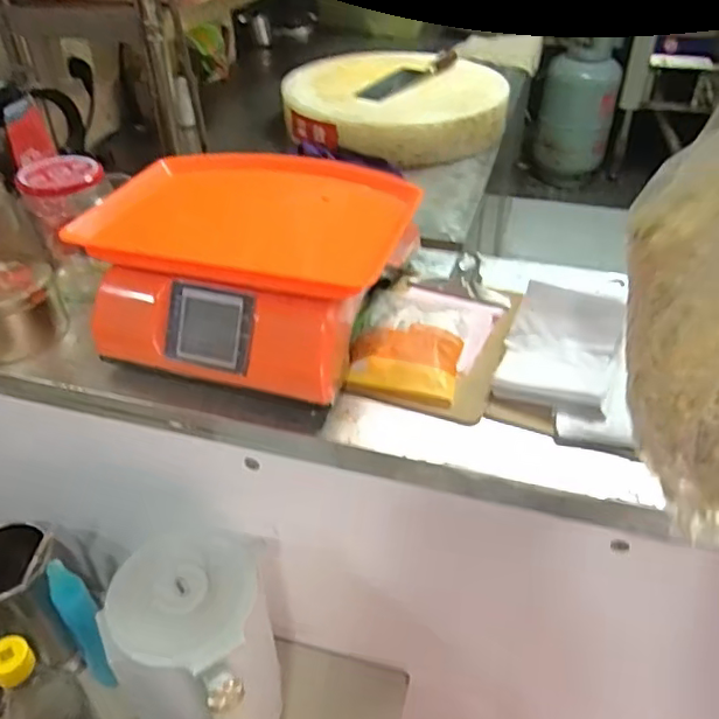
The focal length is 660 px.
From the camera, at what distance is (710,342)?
0.317m

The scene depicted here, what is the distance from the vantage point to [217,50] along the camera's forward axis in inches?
63.24

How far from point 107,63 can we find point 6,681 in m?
1.207

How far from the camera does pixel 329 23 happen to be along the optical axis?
2081mm

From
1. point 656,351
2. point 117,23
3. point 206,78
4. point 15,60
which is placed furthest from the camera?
point 206,78

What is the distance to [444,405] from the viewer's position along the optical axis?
568mm

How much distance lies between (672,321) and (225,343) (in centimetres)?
35.3

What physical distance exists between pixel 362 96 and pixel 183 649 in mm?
1069

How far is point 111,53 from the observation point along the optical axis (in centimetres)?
133.6

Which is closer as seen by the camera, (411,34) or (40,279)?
(40,279)

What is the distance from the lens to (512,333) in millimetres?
616

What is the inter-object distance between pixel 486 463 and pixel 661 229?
0.227m

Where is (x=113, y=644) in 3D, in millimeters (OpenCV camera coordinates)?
(-195, 227, 523)

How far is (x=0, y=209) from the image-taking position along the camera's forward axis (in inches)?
26.23

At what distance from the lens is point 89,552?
767 millimetres

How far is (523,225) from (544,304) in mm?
1905

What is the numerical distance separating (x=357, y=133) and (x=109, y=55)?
550 mm

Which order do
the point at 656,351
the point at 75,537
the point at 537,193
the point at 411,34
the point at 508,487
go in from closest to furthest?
the point at 656,351 < the point at 508,487 < the point at 75,537 < the point at 411,34 < the point at 537,193

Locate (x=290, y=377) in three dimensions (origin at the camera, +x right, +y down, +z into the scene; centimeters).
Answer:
(-5.7, 1.5, 54.3)

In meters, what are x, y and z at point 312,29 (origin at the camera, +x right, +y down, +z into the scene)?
(-0.150, -1.046, 2.090)

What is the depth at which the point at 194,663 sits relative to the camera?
50.5cm

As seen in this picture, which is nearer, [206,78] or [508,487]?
[508,487]

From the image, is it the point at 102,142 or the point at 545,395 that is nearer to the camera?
the point at 545,395
